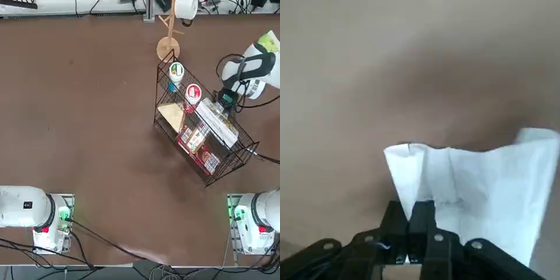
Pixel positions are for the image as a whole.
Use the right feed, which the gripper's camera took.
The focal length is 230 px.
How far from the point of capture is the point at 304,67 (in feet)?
0.48

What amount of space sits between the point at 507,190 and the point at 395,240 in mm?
77

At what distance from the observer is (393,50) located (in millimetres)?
131

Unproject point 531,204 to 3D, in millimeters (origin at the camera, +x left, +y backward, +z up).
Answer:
(-73, -145, -42)

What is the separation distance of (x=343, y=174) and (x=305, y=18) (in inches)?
4.18

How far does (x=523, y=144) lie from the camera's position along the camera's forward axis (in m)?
0.13

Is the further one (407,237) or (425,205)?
(425,205)

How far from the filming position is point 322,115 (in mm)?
157

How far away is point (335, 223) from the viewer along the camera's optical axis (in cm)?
19.8

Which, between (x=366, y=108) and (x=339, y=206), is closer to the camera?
(x=366, y=108)

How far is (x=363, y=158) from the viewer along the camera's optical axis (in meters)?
0.17

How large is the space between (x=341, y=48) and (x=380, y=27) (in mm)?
28

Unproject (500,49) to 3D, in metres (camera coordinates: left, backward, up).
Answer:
(-0.044, -0.121, 0.049)

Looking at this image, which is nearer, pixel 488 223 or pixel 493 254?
pixel 493 254

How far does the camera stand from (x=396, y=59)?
133mm

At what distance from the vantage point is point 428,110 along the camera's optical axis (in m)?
0.14

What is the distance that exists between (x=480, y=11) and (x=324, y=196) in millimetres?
174

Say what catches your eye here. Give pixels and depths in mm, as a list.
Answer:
- white tissue (482, 186): 146 mm
